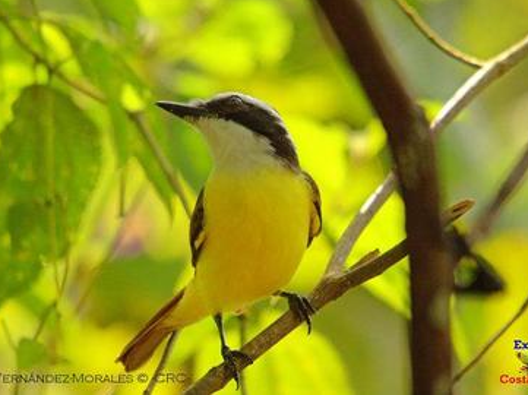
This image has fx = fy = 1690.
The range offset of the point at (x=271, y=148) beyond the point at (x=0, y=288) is 20.7 centimetres.
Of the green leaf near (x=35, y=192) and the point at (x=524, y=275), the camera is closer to the green leaf near (x=35, y=192).
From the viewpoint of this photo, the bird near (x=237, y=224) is 103.5 centimetres away.
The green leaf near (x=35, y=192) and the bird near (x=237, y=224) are 16.8 centimetres apart.
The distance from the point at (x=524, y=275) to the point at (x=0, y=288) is 55.8 centimetres.
